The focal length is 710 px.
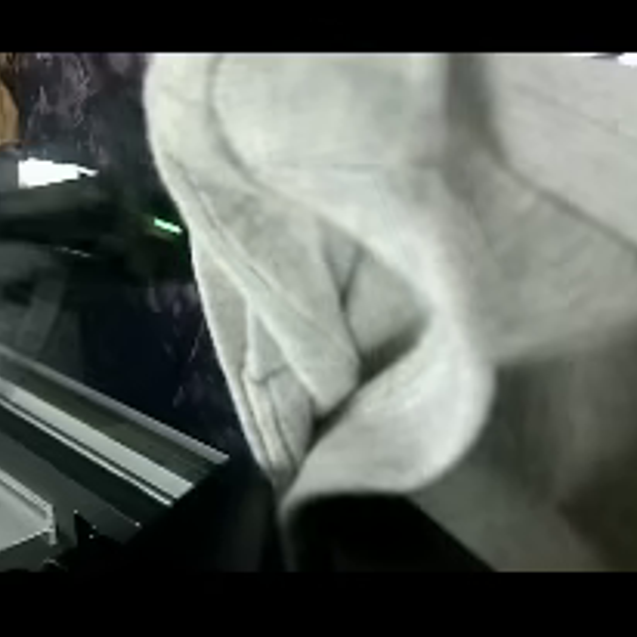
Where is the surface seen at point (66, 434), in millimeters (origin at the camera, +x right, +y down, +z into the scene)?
(-285, 131, 783)

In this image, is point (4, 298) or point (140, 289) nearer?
point (140, 289)

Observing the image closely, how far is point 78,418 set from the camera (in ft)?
2.50

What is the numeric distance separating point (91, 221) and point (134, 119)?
4.75 inches

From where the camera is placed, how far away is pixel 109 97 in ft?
2.04

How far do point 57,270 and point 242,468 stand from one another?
654 millimetres

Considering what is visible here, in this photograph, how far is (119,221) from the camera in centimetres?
64.4

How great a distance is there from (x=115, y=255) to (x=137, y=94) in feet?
0.48

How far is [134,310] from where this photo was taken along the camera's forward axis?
2.145 ft

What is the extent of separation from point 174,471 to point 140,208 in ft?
0.81

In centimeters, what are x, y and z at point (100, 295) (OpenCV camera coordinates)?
(-21.4, -2.3, 68.8)

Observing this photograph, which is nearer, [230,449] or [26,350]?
[230,449]

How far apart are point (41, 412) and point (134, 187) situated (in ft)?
1.12

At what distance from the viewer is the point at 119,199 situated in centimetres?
63.8

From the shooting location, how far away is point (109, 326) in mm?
687

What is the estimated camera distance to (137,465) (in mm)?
696

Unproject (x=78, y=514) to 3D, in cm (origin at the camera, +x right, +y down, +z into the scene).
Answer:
(-25.5, 20.9, 73.5)

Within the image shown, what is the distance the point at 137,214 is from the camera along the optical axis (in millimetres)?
623

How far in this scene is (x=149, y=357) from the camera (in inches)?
25.67
